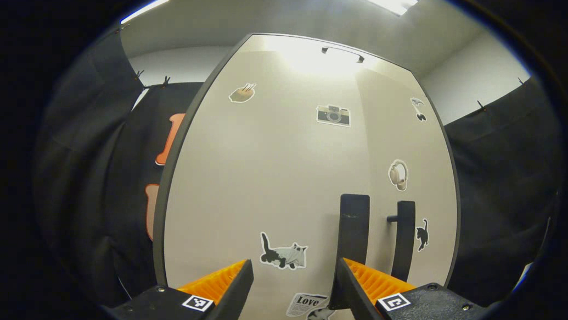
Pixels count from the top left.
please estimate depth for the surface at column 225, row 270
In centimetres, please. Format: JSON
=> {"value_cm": 11.0}
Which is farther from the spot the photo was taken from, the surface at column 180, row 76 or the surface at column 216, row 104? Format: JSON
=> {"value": "surface at column 180, row 76"}
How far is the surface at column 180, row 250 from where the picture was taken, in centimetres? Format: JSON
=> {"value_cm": 16.0}
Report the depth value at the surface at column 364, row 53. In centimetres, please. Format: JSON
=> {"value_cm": 39.3}
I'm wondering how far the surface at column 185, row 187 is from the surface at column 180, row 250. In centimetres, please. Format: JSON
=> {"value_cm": 9.2}
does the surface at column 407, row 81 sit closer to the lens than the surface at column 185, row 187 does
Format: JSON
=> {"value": false}
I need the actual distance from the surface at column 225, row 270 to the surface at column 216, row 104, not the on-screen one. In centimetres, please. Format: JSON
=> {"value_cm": 25.1}
